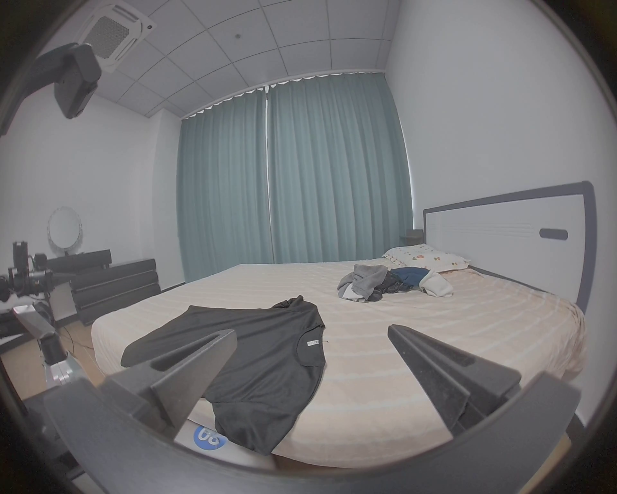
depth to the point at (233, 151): 6.5 ft
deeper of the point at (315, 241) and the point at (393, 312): The point at (315, 241)
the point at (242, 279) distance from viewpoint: 3.8 ft
